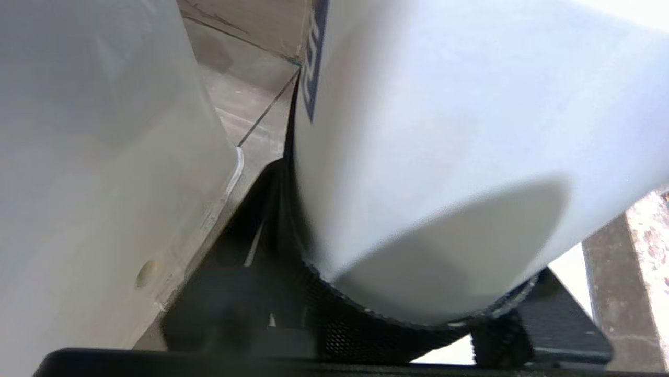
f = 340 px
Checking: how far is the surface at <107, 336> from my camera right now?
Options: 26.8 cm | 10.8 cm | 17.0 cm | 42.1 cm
17.0 cm

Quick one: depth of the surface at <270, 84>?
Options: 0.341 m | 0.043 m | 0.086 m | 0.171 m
0.341 m

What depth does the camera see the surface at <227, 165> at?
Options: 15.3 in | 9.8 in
9.8 in

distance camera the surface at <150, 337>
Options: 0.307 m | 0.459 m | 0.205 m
0.205 m

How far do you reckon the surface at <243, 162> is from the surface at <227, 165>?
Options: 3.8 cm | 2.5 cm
2.5 cm

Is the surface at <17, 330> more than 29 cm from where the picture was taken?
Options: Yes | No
No

